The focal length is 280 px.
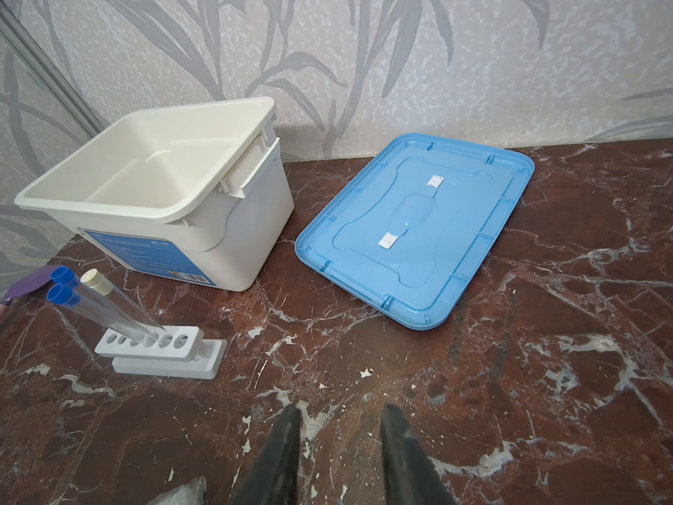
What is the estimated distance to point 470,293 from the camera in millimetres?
345

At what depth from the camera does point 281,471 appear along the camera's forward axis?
2.61 inches

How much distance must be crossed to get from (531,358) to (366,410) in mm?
175

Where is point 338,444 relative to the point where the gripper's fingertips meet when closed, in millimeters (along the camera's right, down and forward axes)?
(3, 126, 186)

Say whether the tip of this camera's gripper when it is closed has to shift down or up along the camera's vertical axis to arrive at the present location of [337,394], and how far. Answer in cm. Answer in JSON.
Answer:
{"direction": "down", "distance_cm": 9.3}

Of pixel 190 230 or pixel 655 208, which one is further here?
pixel 655 208

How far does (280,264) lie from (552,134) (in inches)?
20.22

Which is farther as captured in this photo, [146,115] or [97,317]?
[146,115]

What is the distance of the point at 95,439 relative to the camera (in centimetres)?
33.8

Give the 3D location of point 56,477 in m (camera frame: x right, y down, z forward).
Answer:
(-0.319, 0.240, 0.321)

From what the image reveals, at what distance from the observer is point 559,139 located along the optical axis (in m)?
0.500

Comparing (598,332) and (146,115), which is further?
(146,115)

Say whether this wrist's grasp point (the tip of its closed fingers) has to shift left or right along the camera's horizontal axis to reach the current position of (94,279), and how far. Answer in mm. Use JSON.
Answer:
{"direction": "left", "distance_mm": 223}

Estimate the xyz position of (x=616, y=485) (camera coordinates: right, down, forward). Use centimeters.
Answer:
(22.0, 17.0, 22.1)

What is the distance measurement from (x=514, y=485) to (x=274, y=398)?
0.772 ft

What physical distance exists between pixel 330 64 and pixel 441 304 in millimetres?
429

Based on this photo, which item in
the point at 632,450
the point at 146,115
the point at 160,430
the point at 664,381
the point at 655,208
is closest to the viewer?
the point at 632,450

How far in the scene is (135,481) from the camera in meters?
0.300

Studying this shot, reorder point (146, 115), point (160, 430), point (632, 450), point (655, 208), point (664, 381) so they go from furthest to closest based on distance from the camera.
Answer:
point (146, 115)
point (655, 208)
point (160, 430)
point (664, 381)
point (632, 450)

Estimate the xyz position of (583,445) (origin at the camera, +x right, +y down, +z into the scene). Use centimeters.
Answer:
(21.0, 15.3, 23.9)

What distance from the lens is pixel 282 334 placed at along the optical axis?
1.207 ft

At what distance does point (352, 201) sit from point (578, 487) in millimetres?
402

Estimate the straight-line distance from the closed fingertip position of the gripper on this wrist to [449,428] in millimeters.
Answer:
229

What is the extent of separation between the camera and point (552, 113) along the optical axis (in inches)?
18.77

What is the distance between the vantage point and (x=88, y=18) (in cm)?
54.7

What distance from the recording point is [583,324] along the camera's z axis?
296 mm

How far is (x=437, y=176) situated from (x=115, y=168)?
553 millimetres
